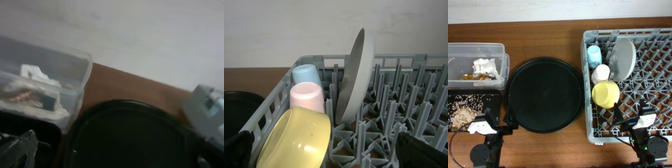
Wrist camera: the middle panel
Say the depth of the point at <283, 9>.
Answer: about 54.0 cm
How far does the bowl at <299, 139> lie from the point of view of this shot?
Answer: about 16.0 cm
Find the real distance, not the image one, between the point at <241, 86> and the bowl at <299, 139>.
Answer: about 47.0 cm
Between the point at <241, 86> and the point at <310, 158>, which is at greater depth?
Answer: the point at <241, 86>
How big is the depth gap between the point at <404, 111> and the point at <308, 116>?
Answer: about 16.0 cm
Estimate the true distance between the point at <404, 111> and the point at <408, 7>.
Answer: about 37.2 cm
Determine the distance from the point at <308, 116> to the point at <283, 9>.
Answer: about 50.0 cm
